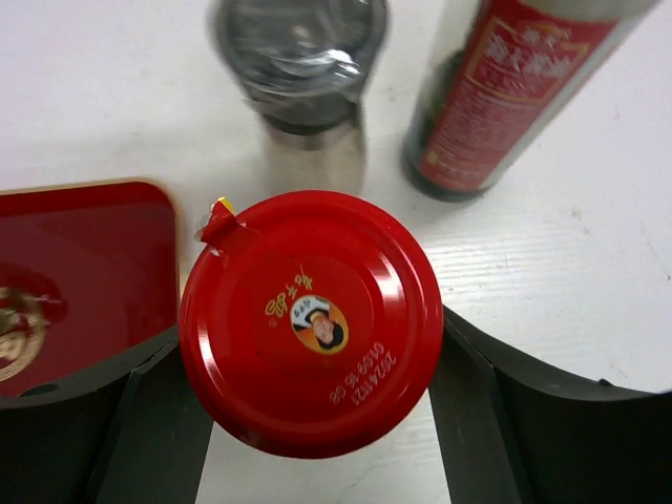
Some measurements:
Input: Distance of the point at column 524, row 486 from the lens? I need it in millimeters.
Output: 71 mm
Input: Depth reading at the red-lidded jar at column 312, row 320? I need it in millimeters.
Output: 96 mm
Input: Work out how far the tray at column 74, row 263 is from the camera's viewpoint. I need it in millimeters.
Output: 252 mm
